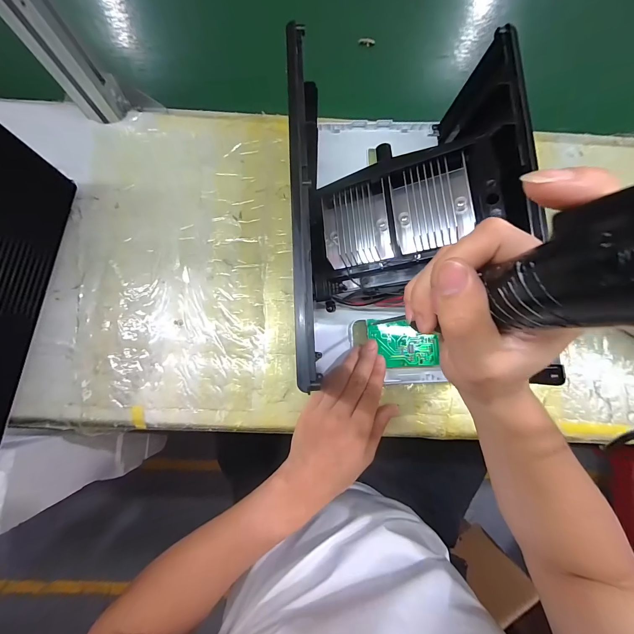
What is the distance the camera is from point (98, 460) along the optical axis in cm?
47.1

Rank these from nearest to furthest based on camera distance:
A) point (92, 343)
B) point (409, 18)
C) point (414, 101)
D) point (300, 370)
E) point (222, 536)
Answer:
point (300, 370) → point (222, 536) → point (92, 343) → point (409, 18) → point (414, 101)

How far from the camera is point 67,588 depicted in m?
1.011

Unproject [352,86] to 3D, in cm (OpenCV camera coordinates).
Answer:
(10.5, -68.1, 88.2)

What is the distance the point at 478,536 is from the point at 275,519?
1.357 ft

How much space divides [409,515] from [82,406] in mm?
434

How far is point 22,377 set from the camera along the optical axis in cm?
33.4

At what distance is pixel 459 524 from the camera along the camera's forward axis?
0.525 metres

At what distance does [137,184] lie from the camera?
390mm

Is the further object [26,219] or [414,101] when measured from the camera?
[414,101]

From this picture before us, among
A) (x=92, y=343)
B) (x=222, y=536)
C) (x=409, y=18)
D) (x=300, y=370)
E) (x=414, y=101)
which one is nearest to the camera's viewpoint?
(x=300, y=370)

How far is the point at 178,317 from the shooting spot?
0.362m

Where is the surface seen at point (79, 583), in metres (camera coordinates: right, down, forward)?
(-0.812, 0.908, 1.018)

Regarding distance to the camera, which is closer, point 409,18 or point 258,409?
point 258,409

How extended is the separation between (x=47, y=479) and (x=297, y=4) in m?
1.117

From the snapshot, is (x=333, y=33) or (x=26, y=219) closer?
(x=26, y=219)

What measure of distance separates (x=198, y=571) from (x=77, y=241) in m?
0.398

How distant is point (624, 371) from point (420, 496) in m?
0.376

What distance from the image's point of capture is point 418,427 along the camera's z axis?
35.4cm

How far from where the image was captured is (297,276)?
9.38 inches

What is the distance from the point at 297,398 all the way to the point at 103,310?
25.7cm

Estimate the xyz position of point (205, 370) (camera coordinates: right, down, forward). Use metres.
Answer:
(-0.132, 0.063, 0.353)

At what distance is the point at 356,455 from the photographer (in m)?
0.298
